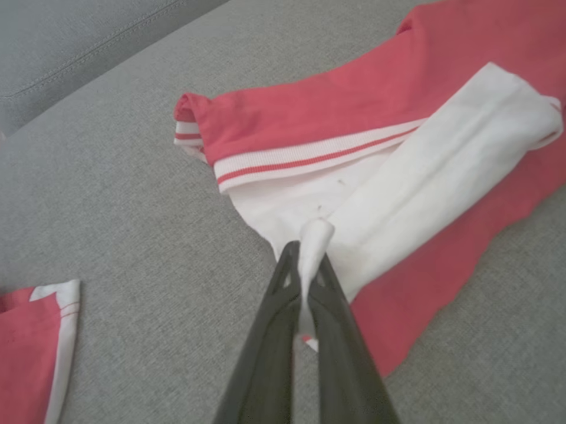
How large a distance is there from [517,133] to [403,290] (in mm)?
78

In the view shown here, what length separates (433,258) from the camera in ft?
0.416

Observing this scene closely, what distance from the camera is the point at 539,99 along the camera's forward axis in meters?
0.103

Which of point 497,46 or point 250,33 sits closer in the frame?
point 497,46

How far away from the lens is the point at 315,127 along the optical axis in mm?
148

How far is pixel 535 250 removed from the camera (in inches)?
5.19

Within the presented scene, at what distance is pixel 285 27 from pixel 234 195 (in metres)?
0.178

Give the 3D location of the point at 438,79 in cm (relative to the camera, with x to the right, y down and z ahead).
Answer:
(8.2, -7.1, 14.8)

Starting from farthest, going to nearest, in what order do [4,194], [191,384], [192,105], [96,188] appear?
[4,194] → [96,188] → [192,105] → [191,384]

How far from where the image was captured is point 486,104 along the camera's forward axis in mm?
107

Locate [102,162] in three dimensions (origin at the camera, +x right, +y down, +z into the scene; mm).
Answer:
(-122, -33, 204)

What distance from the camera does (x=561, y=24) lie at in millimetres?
160

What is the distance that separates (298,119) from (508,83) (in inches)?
3.64

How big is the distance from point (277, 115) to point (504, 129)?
0.337 ft

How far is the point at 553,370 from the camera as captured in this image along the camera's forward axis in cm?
11.2

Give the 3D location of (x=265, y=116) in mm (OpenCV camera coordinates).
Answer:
(-9, -50, 154)

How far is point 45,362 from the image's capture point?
0.452ft

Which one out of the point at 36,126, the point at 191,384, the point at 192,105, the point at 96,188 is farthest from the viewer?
the point at 36,126

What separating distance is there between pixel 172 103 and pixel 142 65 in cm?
8.0

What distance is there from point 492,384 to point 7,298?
253 millimetres

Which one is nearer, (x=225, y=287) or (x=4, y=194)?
(x=225, y=287)

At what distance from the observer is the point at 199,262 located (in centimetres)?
15.5
